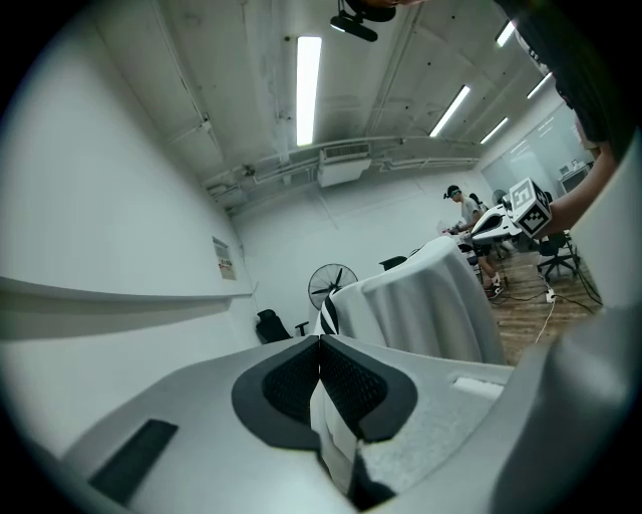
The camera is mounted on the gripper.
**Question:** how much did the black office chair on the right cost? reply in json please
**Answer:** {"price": null, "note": "can't tell the chair's price from the photo"}

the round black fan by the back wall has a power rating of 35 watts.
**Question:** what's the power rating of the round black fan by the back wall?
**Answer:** it's rated at 35 watts.

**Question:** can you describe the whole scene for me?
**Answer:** it's a fisheye view of a white-walled room with long strip lights on the ceiling and a wooden-looking floor to the right. gripper jaws with dark pads fill the bottom of the view, with something draped in pale cloth beyond them. a person stands in the background, and someone's arm reaches in from the right next to a white device with a patterned cube.

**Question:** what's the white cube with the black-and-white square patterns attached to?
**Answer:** it's on the white hand-held device by the person's arm on the right.

**Question:** What's the camera depth reading for the point at (423,155)? Reply in plain English.
**Answer:** The point at (423,155) lies at roughly 10.7 feet from the camera.

